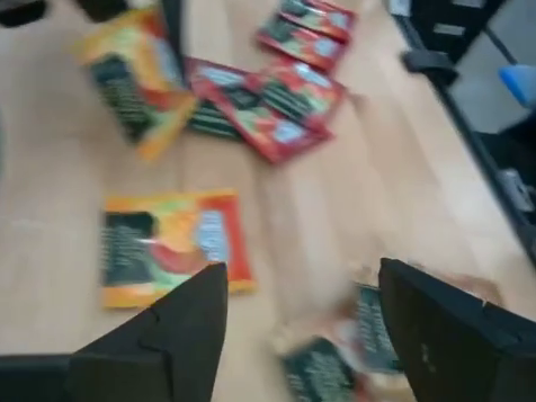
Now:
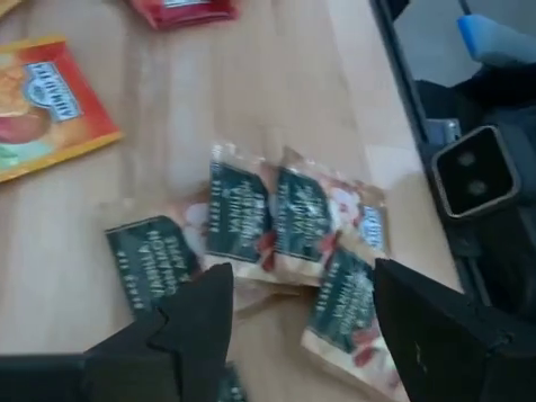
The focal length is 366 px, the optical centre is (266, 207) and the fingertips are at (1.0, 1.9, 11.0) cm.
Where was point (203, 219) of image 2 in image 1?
[352, 335]
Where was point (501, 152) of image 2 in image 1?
out of view
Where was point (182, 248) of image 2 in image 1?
[341, 364]
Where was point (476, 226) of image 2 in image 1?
out of view
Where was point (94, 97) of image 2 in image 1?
[240, 242]
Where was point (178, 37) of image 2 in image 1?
[291, 163]
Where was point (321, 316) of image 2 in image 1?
out of view
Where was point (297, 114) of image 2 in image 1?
[403, 218]
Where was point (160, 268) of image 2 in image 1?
[326, 386]
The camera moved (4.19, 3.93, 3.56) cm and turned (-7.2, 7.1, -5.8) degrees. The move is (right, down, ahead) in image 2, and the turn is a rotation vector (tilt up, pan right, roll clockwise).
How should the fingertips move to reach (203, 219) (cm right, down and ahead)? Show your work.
Match in image 1: (352, 335)
Lens distortion: small
Without the rotation = (352, 335) rotated by (7.2, -7.1, 5.8) degrees = (293, 289)
Parallax in x = 293 - 203 = 90 px
Pixels from centre = 293 - 266 = 27 px
Depth = (focal length × move right - pixels from centre × move ahead) / parallax = (366 × 4.19 - 27 × 3.56) / 90 = (1533.54 - 96.12) / 90 = 1437.42 / 90 = 16.0 cm
Right of the camera = (x - centre x) × depth / focal length = (203 - 266) × 16.0 / 366 = -2.8 cm
Down from the camera = (y - centre y) × depth / focal length = (219 - 207) × 16.0 / 366 = 0.5 cm
Offset = (right, down, depth) - fingertips = (-2.8, 0.5, 16.0) - (1.0, 1.9, 11.0) = (-3.8, -1.4, 5.0) cm
Between the fingers? no
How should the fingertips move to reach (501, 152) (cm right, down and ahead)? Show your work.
Match in image 1: out of view, so can't triangulate
Estimated depth ≈ 18.9 cm
Right of the camera ≈ 12.3 cm
Down from the camera ≈ -2.9 cm
Offset = (right, down, depth) - fingertips = (12.3, -2.9, 18.9) - (1.0, 1.9, 11.0) = (11.3, -4.8, 7.9) cm
Between the fingers? no
